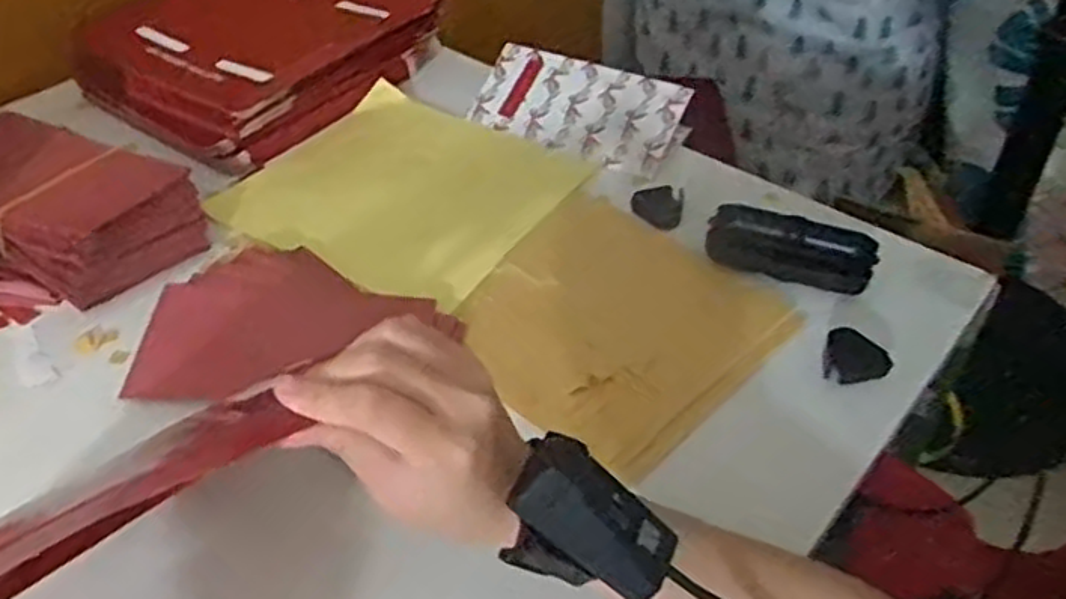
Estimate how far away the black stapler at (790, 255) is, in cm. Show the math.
Opposite edges: (707, 230), (874, 266)
Real size ≈ 11.8 cm
Size in the image = √((874 - 707)² + (266 - 230)²) = 171 px
Focal length ≈ 920 px
Distance from the camera = focal length × real size / size in the image = 920 × 11.8 / 171 = 63.5 cm
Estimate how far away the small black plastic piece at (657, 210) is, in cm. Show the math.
Opposite edges: (629, 205), (684, 205)
Real size ≈ 4.1 cm
Size in the image = 684 - 629 = 55 px
Distance from the camera = focal length × real size / size in the image = 920 × 4.1 / 55 = 68.6 cm
